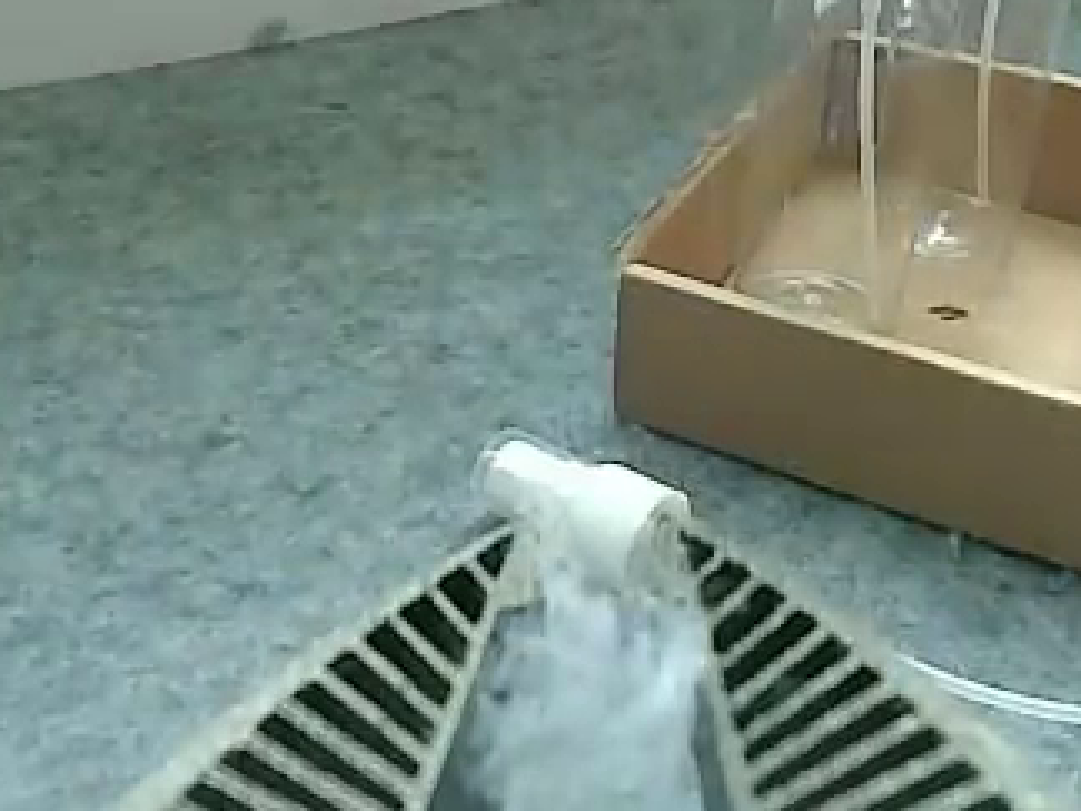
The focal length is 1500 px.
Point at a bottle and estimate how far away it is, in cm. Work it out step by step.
Location: (865, 8)
Edge pixels: (774, 2), (951, 38)
Apparent size = sqrt((951 - 774)^2 + (38 - 2)^2) = 181 px
True size ≈ 4.0 cm
Distance from the camera = focal length * true size / apparent size = 1500 * 4.0 / 181 = 33.1 cm
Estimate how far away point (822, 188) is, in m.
0.388
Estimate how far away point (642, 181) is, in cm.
43.9
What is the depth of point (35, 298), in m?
0.368
